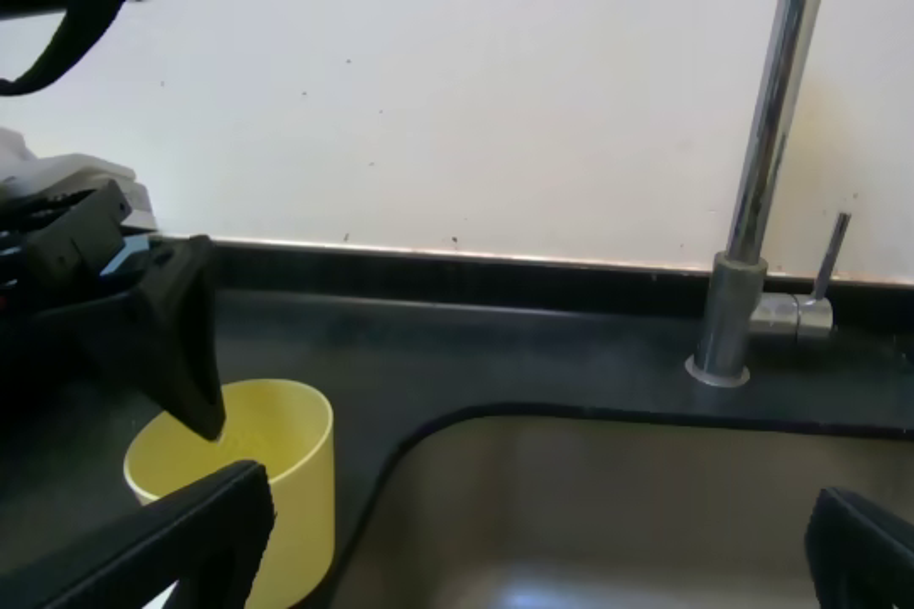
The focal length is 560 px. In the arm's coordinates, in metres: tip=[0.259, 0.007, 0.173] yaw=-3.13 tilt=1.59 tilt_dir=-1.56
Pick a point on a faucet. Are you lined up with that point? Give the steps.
Faucet: pixel (747, 312)
Spot straight below the gripper: below the image
Offset right in the image ≈ 0.142 m
Offset up in the image ≈ 0.282 m
Image right, in the arm's axes = (cos(yaw), sin(yaw)) = (cos(-3.13), sin(-3.13)) = (-1.000, -0.012)
Image up, in the arm's axes = (-sin(yaw), cos(yaw)) = (0.012, -1.000)
Move = offset right × image right + offset up × image up = 0.142 × (-1.000, -0.012) + 0.282 × (0.012, -1.000) = (-0.139, -0.284) m
Target = tip + move = (0.259, 0.007) + (-0.139, -0.284) = (0.120, -0.277) m
Distance to move = √((-0.139)² + (-0.284)²) = 0.316 m
Lined up (within 0.02 m)? 0.316 ≥ 0.02, so no
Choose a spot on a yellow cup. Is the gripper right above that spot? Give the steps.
Yellow cup: pixel (280, 420)
Spot straight below the gripper: below the image
Offset right in the image ≈ -0.126 m
Offset up in the image ≈ 0.136 m
Image right, in the arm's axes = (cos(yaw), sin(yaw)) = (cos(-3.13), sin(-3.13)) = (-1.000, -0.012)
Image up, in the arm's axes = (-sin(yaw), cos(yaw)) = (0.012, -1.000)
Move = offset right × image right + offset up × image up = -0.126 × (-1.000, -0.012) + 0.136 × (0.012, -1.000) = (0.128, -0.134) m
Target = tip + move = (0.259, 0.007) + (0.128, -0.134) = (0.387, -0.127) m
Distance to move = √(0.128² + (-0.134)²) = 0.185 m
Lined up (within 0.02 m)? 0.185 ≥ 0.02, so no
